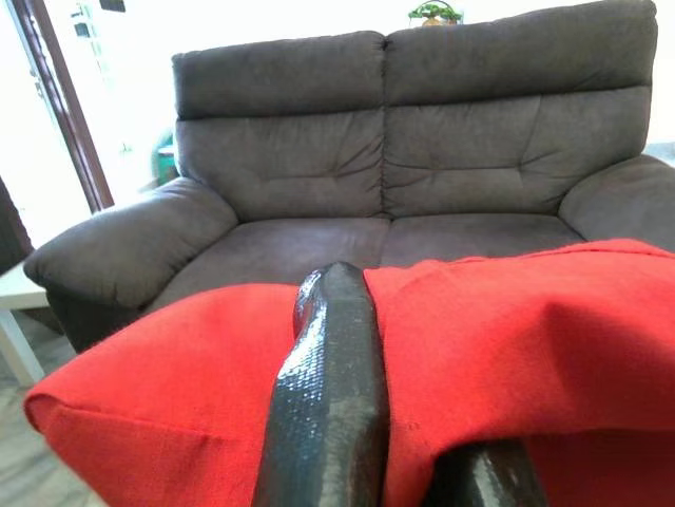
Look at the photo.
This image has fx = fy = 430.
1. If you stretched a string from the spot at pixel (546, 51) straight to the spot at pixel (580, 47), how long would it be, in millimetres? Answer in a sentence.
The vector from the spot at pixel (546, 51) to the spot at pixel (580, 47) has a length of 76 mm.
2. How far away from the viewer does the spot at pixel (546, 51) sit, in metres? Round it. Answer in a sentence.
In camera coordinates, the spot at pixel (546, 51) has a depth of 1.02 m.
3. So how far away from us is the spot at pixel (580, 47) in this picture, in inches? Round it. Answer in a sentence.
The distance between the lens and the spot at pixel (580, 47) is 40 in.
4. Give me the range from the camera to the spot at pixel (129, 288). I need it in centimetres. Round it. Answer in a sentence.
In this image, the depth of the spot at pixel (129, 288) is roughly 89 cm.
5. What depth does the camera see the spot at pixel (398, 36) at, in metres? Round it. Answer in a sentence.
The estimated depth of the spot at pixel (398, 36) from the camera is 1.14 m.
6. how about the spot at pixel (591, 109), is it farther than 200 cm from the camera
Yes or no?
No
